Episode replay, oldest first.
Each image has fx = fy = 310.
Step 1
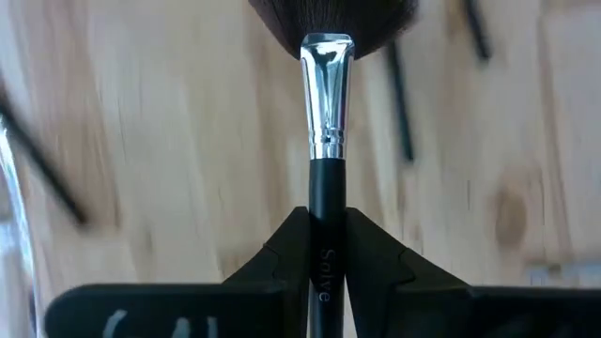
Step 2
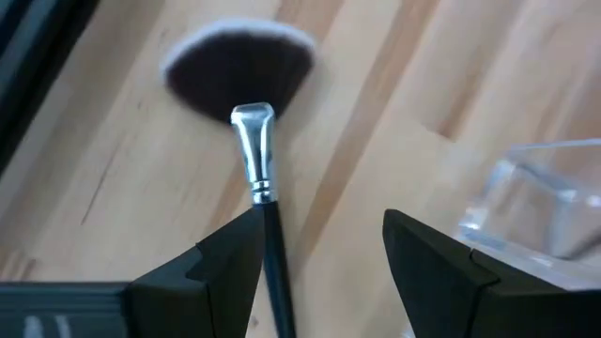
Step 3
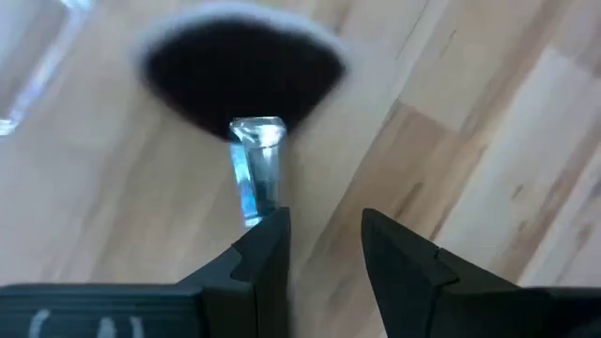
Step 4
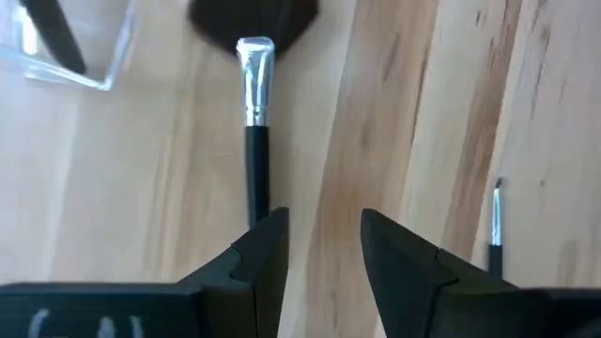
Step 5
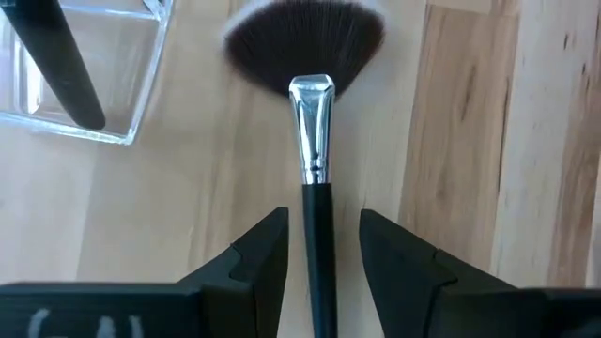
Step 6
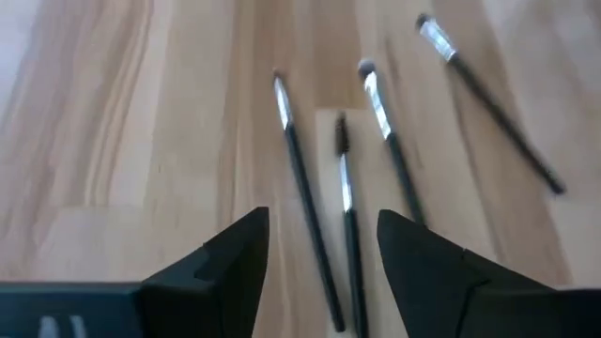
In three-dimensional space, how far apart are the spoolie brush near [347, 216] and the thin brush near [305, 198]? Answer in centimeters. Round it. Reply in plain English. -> The estimated distance from the thin brush near [305, 198] to the spoolie brush near [347, 216] is 2 centimeters.
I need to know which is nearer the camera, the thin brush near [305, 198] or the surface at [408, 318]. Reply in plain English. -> When the thin brush near [305, 198] and the surface at [408, 318] are compared by distance to the camera, the closer is the surface at [408, 318].
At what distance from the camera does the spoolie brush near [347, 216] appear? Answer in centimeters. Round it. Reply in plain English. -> The camera depth at the spoolie brush near [347, 216] is 16 centimeters.
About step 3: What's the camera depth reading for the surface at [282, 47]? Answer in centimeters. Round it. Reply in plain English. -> The camera is separated from the surface at [282, 47] by 11 centimeters.
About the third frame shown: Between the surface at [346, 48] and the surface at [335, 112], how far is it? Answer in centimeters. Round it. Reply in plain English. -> The vector from the surface at [335, 112] to the surface at [346, 48] has a length of 2 centimeters.
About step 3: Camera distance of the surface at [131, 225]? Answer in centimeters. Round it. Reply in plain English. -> In camera coordinates, the surface at [131, 225] has a depth of 11 centimeters.
